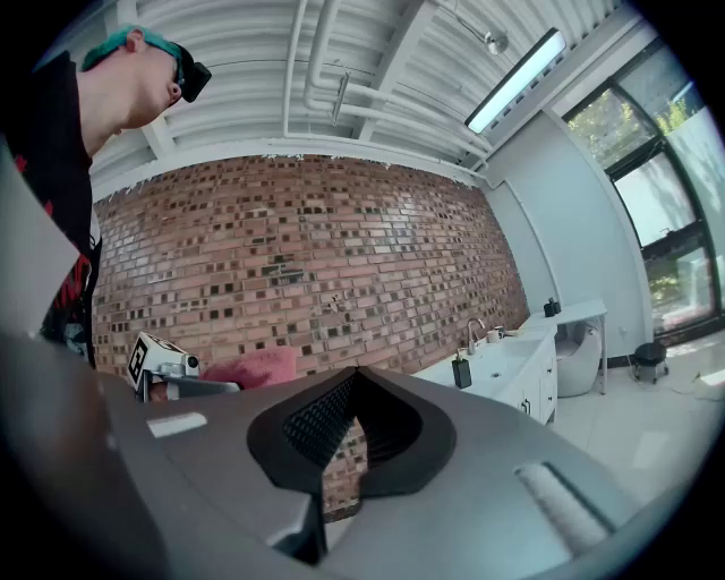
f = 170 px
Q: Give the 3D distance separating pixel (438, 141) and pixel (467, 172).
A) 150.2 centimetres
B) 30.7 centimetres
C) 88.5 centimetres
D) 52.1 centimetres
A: D
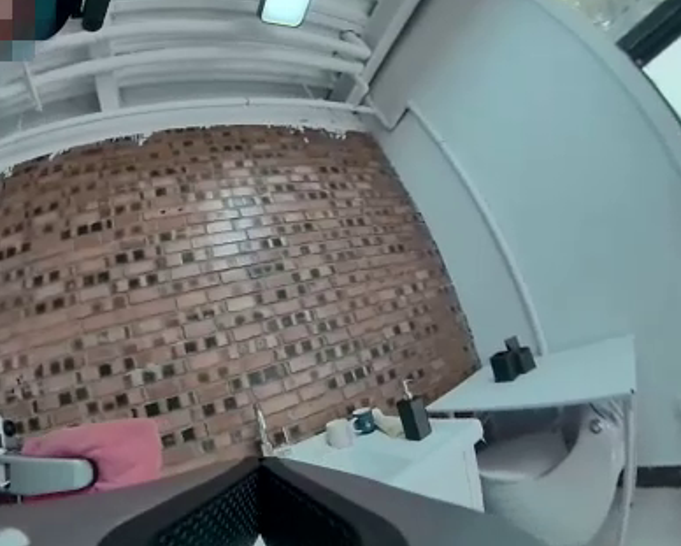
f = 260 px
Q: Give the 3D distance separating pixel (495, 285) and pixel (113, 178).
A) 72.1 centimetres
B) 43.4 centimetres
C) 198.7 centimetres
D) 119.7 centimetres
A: C
